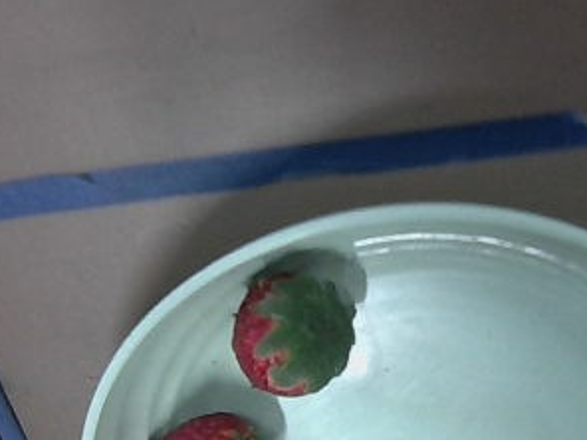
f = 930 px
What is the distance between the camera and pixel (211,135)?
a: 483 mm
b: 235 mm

b

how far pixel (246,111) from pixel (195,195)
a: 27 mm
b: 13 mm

a

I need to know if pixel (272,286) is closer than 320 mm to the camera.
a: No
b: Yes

b

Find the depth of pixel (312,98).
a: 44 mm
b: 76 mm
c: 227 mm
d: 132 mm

c

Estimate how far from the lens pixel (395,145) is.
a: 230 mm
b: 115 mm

a

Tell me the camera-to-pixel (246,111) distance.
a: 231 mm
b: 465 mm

a

